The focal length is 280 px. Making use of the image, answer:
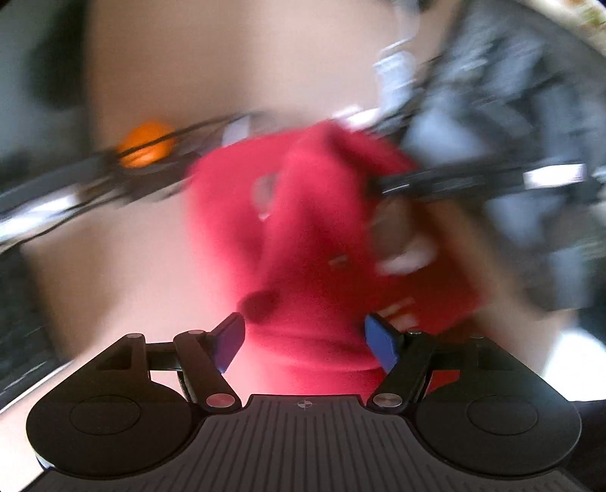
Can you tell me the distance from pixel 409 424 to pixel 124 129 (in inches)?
14.75

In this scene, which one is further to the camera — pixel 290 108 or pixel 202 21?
pixel 290 108

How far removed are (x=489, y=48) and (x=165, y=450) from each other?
0.551 meters

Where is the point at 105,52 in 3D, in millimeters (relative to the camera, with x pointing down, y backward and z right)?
(-213, -189, -208)

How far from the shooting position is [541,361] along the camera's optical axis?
0.299 m

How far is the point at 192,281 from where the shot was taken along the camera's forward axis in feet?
0.842

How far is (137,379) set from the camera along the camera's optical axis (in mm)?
64

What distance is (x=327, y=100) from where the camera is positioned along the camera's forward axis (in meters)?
0.426

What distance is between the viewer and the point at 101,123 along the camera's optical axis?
24.6cm

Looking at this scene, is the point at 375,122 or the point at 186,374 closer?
the point at 186,374

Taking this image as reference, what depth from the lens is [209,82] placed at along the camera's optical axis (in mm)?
298

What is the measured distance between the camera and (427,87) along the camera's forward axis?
0.415 metres

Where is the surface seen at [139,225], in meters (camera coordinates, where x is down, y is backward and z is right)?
(-0.033, -0.277, -0.180)

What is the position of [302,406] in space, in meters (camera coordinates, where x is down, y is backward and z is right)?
(0.035, -0.061, 0.000)

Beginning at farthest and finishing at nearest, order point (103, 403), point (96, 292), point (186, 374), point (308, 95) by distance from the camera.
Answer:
1. point (308, 95)
2. point (96, 292)
3. point (186, 374)
4. point (103, 403)

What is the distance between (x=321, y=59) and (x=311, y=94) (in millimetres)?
61

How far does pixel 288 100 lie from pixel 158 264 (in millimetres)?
299

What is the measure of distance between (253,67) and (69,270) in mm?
326

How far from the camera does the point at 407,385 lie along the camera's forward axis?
6.9 centimetres

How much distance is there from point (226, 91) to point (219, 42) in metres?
0.072

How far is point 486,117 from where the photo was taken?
14.55 inches

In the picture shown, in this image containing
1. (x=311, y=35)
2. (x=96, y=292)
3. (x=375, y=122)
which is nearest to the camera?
(x=96, y=292)
